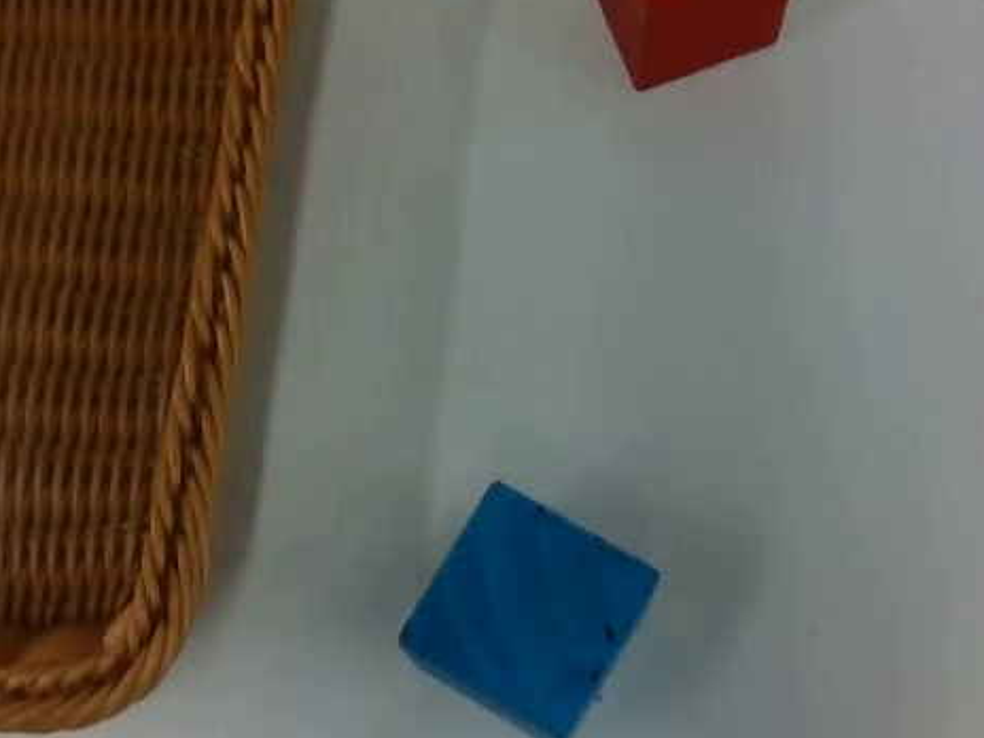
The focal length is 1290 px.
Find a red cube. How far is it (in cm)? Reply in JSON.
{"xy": [686, 15], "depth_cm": 38.2}
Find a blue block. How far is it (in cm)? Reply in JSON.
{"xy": [524, 620], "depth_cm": 32.4}
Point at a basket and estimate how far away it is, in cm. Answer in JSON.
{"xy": [30, 136], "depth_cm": 40.8}
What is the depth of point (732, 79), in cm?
41.3
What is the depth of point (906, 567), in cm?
36.9
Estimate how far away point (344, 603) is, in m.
0.377
